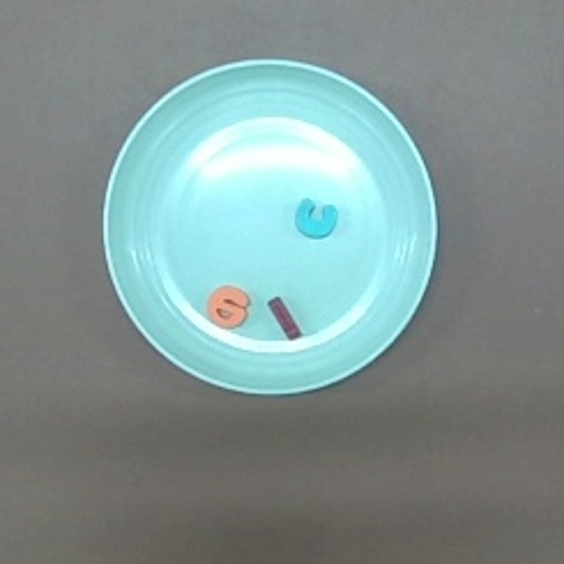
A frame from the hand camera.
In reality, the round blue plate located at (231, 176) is 19.6 cm wide.
